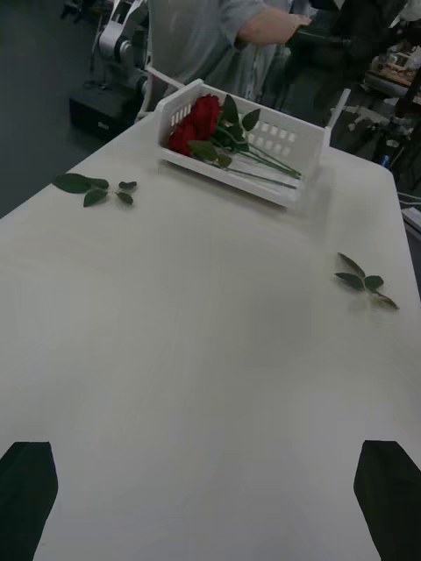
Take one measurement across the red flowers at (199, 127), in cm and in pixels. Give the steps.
Actual size ≈ 7.2 cm
Edge pixels: (185, 116), (211, 136)
Size in the image = √((211 − 185)² + (136 − 116)²) = 33 px
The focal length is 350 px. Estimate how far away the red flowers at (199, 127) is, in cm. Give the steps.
Depth = focal length × actual size / size in the image = 350 × 7.2 / 33 = 76.4 cm
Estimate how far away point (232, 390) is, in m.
0.431
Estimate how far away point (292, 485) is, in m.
0.370
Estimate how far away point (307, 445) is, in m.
0.404
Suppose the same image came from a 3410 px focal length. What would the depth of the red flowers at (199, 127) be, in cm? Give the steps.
Depth = focal length × actual size / size in the image = 3410 × 7.2 / 33 = 744.0 cm
